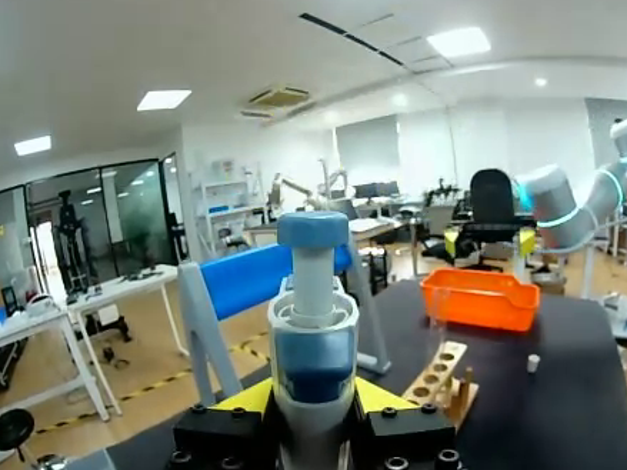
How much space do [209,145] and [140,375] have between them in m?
4.10

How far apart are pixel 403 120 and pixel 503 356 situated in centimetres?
577.3

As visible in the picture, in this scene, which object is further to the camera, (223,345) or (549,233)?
(549,233)

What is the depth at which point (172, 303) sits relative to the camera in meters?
3.52

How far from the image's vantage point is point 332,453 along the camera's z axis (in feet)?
0.35

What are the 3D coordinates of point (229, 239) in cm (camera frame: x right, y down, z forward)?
(-128.1, 5.3, 450.9)

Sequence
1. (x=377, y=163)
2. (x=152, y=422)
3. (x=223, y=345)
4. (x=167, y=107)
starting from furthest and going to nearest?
(x=377, y=163)
(x=167, y=107)
(x=152, y=422)
(x=223, y=345)

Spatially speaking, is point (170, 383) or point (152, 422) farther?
point (170, 383)

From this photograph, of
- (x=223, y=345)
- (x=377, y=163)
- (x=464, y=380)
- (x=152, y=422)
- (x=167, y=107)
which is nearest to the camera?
(x=223, y=345)

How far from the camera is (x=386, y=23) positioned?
2.26 metres

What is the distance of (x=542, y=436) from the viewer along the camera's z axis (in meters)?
0.26

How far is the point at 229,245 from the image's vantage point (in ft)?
14.78

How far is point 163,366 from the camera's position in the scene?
1966 mm

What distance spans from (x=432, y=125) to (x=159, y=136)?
505.7 cm

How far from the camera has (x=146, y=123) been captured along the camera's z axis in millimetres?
4054

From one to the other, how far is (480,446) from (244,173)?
5371mm

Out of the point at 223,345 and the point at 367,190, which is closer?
the point at 223,345

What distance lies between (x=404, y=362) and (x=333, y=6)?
256.2 cm

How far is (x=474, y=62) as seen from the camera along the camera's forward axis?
3.02 m

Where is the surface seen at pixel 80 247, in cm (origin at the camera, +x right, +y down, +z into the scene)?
(-240.3, 6.2, 246.4)

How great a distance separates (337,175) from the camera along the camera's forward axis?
148.77 inches

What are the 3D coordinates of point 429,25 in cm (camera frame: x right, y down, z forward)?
(108.7, -204.2, 223.6)

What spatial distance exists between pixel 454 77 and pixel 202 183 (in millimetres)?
4053
